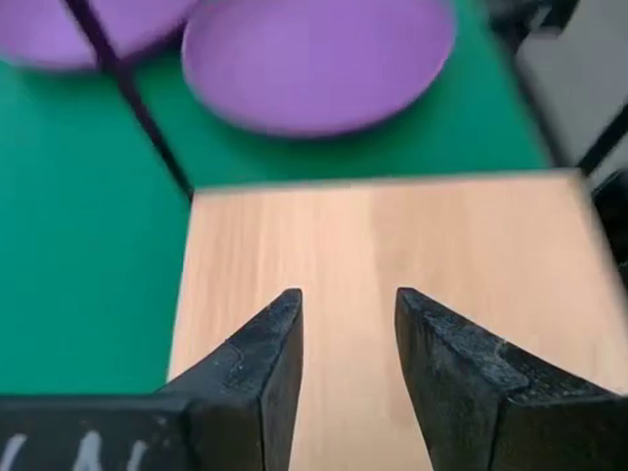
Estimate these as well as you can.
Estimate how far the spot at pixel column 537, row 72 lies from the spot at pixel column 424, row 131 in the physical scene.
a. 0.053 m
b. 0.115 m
b.
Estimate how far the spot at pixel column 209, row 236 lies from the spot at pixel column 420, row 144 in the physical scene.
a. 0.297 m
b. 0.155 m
b.
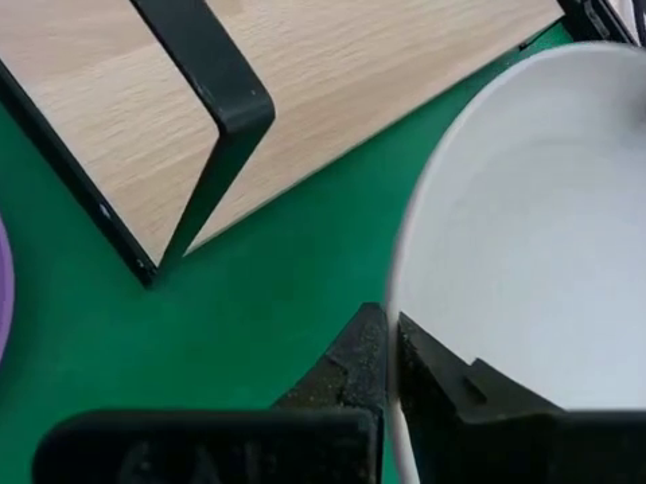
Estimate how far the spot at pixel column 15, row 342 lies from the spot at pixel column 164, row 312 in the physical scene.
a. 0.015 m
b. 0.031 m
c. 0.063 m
c.
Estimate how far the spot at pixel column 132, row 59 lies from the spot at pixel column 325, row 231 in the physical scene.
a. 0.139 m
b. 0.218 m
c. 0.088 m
a.
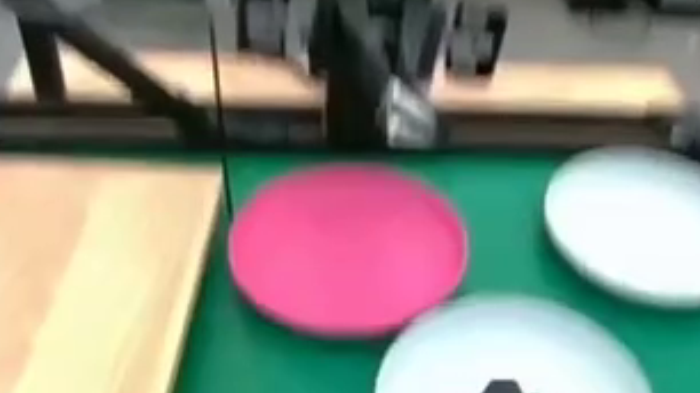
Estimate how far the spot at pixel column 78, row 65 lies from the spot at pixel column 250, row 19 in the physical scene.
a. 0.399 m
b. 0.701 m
a.
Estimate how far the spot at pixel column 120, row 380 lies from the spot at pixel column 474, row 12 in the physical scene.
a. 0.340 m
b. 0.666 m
a.
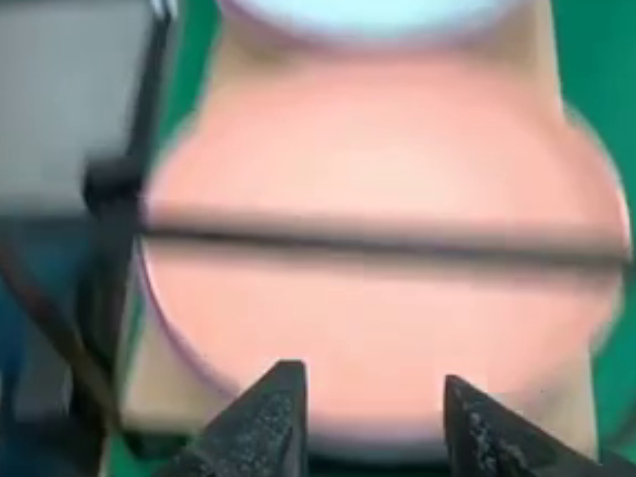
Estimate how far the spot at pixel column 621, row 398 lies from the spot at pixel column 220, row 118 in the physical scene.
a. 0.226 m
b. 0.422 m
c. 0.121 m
a.
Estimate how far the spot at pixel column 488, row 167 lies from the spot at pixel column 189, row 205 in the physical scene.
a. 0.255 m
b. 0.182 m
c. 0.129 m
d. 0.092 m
c.
